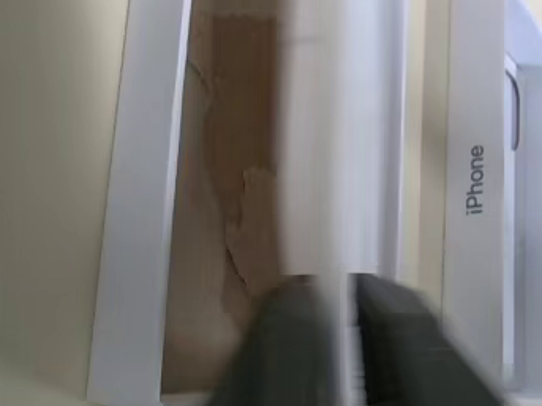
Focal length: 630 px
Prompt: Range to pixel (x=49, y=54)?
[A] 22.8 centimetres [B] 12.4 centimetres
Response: [B]

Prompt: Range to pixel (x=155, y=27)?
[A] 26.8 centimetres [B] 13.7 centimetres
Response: [B]

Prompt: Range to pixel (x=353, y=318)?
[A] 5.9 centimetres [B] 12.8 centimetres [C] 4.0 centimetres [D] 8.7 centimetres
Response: [D]

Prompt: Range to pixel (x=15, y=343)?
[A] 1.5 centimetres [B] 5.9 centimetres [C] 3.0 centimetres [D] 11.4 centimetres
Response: [D]

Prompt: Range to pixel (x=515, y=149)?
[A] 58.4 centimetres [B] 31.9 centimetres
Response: [B]

